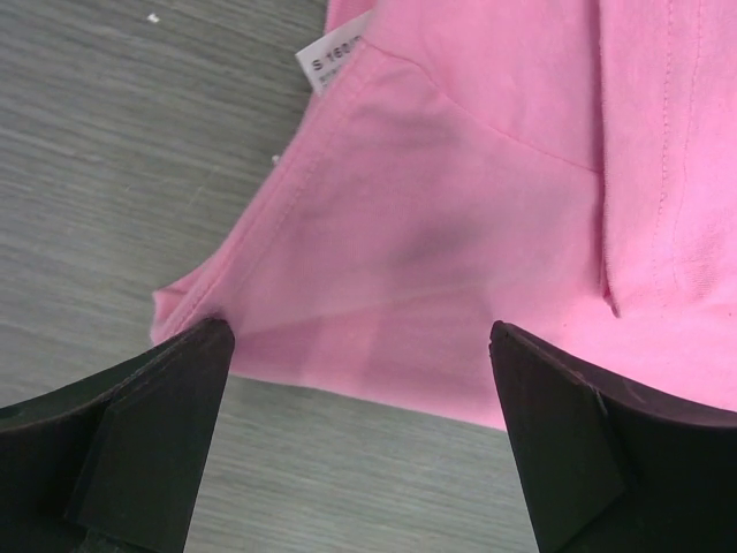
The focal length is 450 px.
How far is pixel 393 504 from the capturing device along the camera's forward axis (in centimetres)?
18.0

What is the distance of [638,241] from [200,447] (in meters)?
0.154

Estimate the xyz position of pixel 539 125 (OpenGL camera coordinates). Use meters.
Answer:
(0.056, 0.051, -0.149)

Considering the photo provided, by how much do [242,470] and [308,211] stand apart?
0.341 feet

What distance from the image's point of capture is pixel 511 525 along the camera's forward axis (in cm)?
18.4

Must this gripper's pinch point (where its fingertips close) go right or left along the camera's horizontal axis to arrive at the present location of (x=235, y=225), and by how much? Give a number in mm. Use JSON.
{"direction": "left", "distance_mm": 42}

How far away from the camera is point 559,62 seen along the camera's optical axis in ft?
0.475

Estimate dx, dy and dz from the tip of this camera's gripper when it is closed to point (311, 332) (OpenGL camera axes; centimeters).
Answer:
(-1.7, -0.1, -1.3)

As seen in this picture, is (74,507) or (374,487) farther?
(374,487)

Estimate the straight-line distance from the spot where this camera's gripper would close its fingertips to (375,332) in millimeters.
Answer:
15

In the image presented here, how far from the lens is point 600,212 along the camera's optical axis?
15.4cm

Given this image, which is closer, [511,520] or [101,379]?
[101,379]

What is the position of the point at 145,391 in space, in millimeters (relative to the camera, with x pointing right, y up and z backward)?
(-46, -23, -93)

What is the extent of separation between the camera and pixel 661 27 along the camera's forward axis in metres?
0.140

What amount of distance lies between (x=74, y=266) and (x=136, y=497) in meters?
0.099

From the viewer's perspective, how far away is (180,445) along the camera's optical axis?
0.110 m

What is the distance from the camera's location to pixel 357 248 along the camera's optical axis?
0.156m

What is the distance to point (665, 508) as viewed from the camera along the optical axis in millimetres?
66

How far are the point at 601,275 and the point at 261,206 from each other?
12.0 cm

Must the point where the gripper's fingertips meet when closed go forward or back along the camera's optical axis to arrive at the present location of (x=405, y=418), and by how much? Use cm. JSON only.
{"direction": "forward", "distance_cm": 2.3}

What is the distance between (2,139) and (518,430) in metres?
0.184

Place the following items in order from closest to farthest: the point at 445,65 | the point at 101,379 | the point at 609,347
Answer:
the point at 101,379 < the point at 445,65 < the point at 609,347

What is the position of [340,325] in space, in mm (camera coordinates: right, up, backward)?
(-10, -17, -162)

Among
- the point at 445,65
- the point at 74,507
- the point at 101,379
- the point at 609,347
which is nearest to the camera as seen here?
the point at 74,507

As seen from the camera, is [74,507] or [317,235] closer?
[74,507]

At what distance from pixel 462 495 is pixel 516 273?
93mm

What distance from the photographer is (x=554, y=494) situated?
0.336 feet
